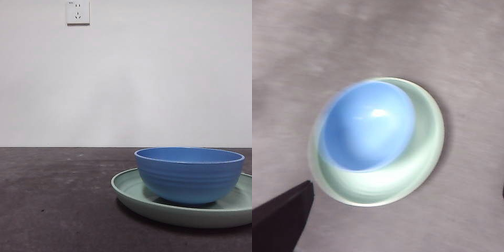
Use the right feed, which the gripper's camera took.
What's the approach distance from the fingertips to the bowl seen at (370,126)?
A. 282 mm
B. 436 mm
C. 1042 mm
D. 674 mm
A
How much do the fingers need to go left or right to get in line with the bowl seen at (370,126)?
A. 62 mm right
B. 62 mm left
B
